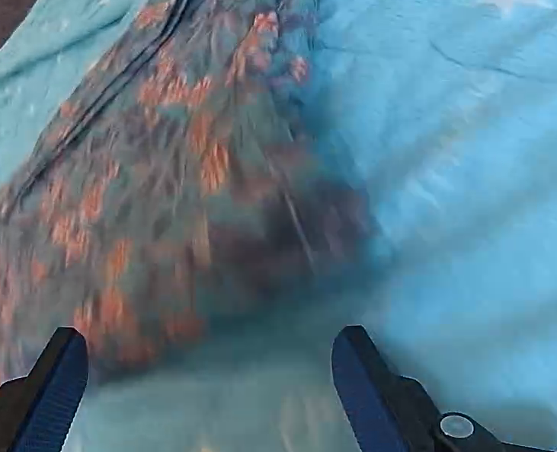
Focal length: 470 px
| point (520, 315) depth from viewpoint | 10.2 cm |
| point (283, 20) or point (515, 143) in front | point (515, 143) |
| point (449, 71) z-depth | 14.2 cm |
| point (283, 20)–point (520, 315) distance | 14.7 cm |
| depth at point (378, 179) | 14.4 cm |
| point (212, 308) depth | 14.8 cm |
